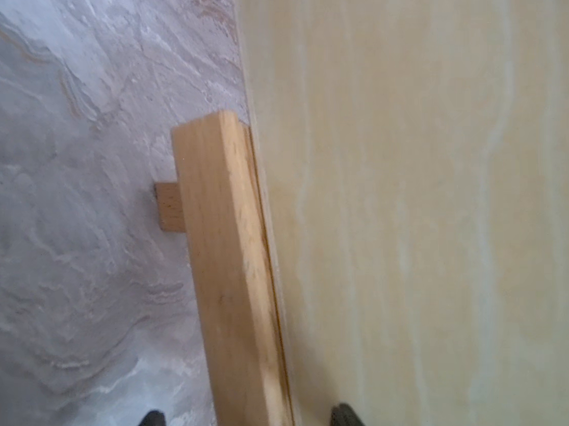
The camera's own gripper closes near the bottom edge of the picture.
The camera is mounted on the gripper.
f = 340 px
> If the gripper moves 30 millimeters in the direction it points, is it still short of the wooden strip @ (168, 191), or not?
yes
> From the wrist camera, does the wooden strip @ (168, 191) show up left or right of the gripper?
left
